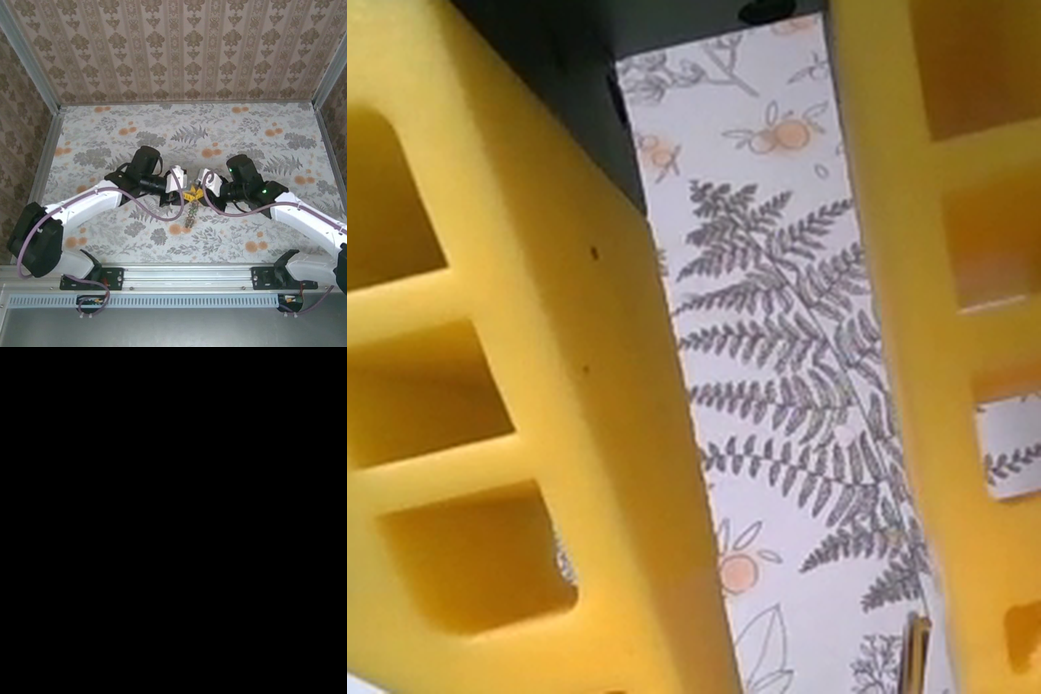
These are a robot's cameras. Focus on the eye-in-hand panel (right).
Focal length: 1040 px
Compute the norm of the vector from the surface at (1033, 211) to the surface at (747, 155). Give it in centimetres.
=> roughly 28.7cm
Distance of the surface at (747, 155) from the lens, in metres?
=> 0.350m.
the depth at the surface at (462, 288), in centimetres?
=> 6.7cm, roughly.
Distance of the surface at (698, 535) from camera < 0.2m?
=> Yes.
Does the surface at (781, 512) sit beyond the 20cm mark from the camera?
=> Yes.
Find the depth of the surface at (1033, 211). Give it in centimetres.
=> About 6.8cm from the camera.
